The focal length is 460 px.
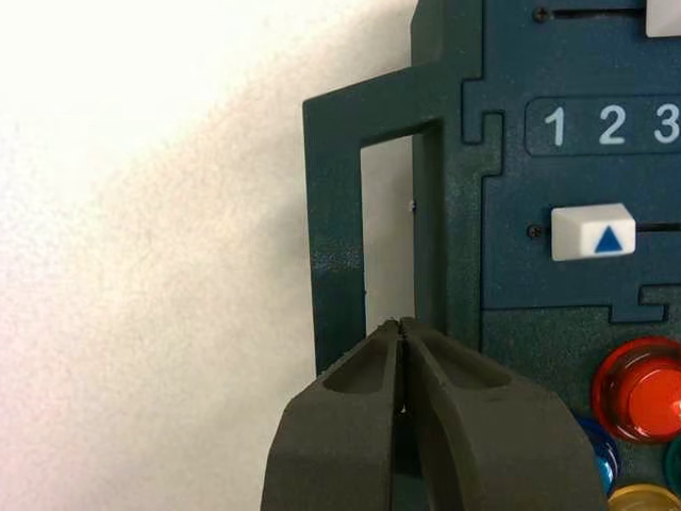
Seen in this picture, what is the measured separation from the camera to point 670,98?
0.115 metres

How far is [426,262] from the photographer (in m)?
0.143

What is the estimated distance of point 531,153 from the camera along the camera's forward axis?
11.9 cm

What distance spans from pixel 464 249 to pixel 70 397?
20.6cm

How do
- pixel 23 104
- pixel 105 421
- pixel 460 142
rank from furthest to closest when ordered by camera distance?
pixel 105 421 → pixel 23 104 → pixel 460 142

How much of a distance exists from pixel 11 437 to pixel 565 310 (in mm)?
259

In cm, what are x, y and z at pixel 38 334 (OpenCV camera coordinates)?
(-14.1, 3.7, 22.4)

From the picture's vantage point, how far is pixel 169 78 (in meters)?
0.202

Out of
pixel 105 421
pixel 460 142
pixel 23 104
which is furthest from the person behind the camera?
pixel 105 421

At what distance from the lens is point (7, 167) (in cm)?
21.2

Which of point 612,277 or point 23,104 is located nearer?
point 612,277

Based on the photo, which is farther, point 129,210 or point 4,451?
point 4,451

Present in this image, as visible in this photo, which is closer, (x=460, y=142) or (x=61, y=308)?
(x=460, y=142)

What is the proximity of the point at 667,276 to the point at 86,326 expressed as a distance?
23.4cm

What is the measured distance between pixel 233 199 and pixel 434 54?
0.116 m

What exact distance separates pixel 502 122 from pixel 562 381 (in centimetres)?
7.5

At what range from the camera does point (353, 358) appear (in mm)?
105

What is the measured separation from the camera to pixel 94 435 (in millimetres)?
231

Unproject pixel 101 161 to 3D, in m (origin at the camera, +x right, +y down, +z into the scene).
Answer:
(-0.105, -0.042, 0.209)

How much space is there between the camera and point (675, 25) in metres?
0.108

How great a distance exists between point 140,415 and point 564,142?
0.718 feet

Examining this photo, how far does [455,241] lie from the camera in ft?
0.406

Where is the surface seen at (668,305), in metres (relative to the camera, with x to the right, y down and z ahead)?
(0.093, 0.014, 0.124)
